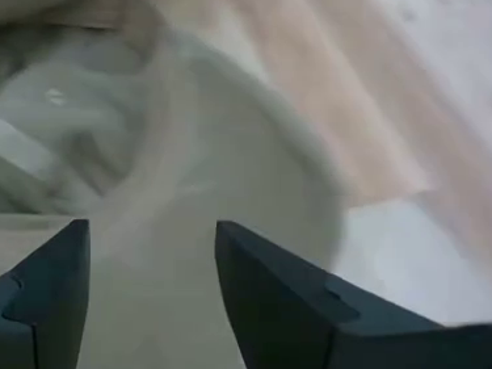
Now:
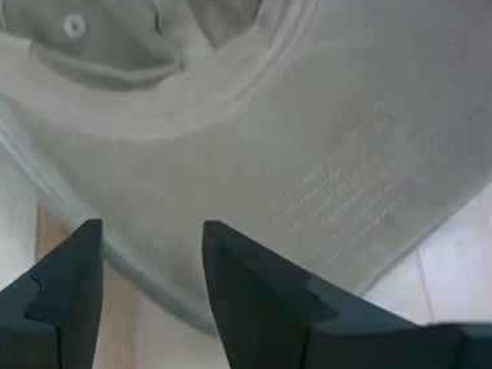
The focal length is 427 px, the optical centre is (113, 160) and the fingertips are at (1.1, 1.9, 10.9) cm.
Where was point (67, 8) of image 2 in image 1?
out of view
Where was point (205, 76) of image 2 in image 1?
[97, 216]
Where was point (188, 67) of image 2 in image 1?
[81, 214]
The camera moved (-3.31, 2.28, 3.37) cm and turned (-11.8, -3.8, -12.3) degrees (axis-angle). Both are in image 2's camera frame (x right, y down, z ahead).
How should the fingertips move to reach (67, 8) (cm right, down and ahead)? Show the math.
Same point in image 1: out of view, so can't triangulate
Depth by eye ≈ 15.8 cm
Right of the camera = (x - centre x) × depth / focal length = (67 - 113) × 15.8 / 427 = -1.7 cm
Down from the camera = (y - centre y) × depth / focal length = (8 - 160) × 15.8 / 427 = -5.6 cm
From the fingertips = (right, down, depth) - fingertips = (-1.7, -5.6, 15.8) - (1.1, 1.9, 10.9) = (-2.8, -7.5, 4.9) cm
Would closing now pinch that exact spot? no
